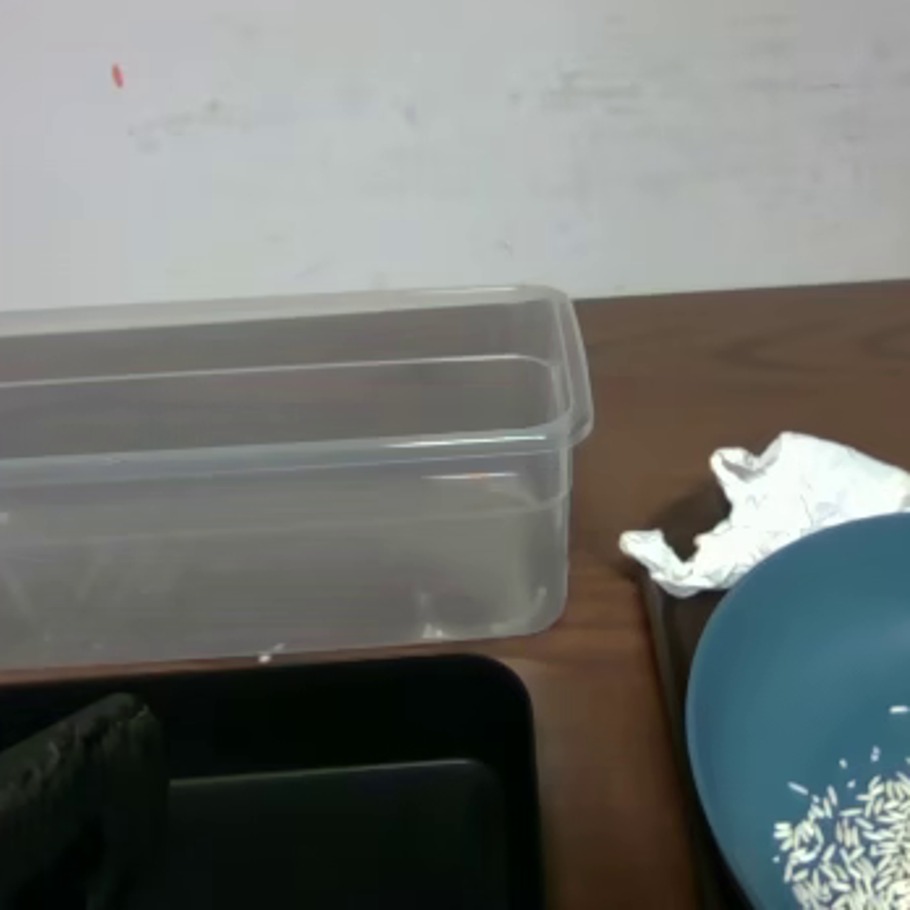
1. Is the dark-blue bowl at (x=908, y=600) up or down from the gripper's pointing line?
Down.
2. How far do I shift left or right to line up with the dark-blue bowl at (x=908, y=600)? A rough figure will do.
Right 13 centimeters.
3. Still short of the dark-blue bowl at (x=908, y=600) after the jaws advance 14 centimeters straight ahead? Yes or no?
Yes.
